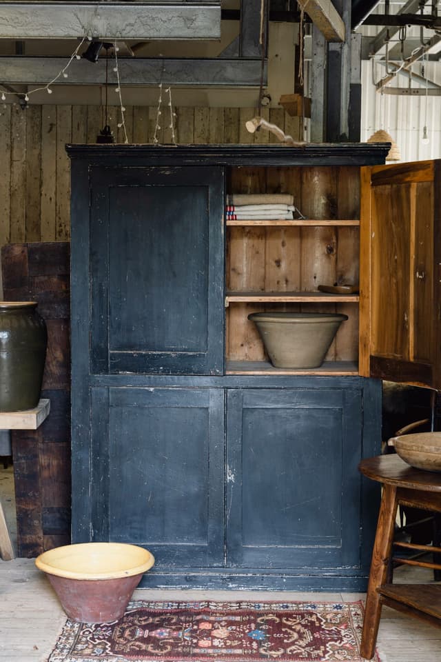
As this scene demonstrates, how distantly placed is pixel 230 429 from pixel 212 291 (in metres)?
0.65

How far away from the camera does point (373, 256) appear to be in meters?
3.54

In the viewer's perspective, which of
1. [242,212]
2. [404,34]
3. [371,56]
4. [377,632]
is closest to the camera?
[377,632]

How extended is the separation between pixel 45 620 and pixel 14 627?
129 millimetres

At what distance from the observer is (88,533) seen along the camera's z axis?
3.66 metres

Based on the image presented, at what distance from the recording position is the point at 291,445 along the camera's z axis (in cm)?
363

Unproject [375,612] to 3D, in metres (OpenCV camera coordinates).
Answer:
(0.61, 1.10, 3.02)

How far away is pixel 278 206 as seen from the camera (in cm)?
373

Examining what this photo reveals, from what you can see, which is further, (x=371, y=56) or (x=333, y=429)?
(x=371, y=56)

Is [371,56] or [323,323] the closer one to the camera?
[323,323]

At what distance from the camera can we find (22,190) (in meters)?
7.72

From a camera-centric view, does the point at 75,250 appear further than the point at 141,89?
No

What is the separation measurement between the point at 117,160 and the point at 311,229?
1.10 meters

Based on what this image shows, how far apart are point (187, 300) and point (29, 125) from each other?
4836mm

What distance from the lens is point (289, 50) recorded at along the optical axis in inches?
245

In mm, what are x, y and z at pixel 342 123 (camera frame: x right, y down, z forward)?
(639, -1088, 4051)

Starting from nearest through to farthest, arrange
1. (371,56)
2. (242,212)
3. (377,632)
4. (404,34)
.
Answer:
(377,632) → (242,212) → (404,34) → (371,56)

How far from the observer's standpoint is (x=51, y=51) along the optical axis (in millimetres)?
6711

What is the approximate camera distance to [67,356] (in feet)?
13.4

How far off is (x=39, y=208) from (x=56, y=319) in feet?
13.0

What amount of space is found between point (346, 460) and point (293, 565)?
0.55 m

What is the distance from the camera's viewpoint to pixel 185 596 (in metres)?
3.57

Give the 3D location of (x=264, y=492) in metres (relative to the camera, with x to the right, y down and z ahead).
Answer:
(0.21, 0.76, 3.64)
